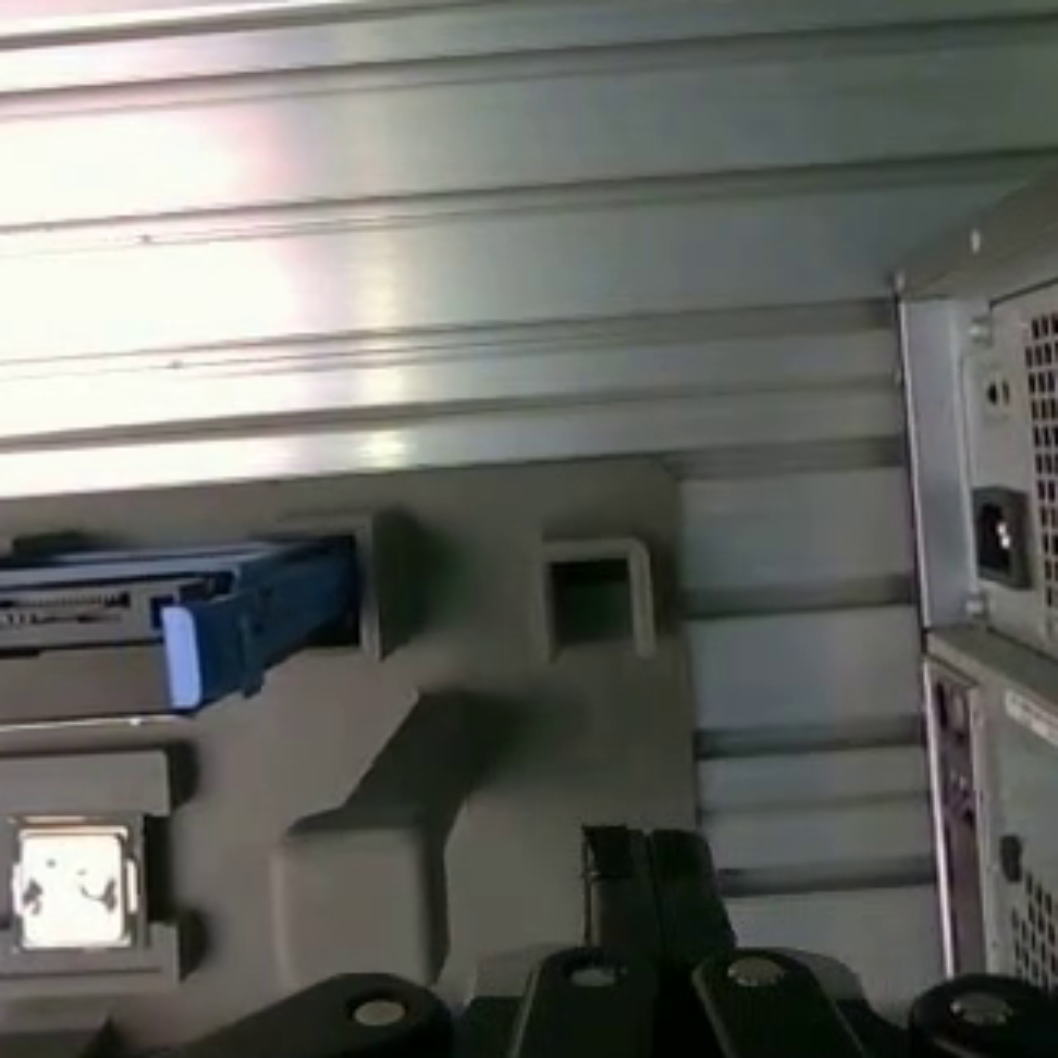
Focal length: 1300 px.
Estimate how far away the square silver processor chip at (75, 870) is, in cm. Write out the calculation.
Actual span: about 3.4 cm
Edge pixels: (75, 824), (75, 948)
Span in pixels = 948 - 824 = 124 px
Distance = focal length * actual span / span in pixels = 1300 * 3.4 / 124 = 35.6 cm
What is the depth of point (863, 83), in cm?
37.5
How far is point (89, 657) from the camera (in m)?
0.216
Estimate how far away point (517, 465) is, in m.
0.367
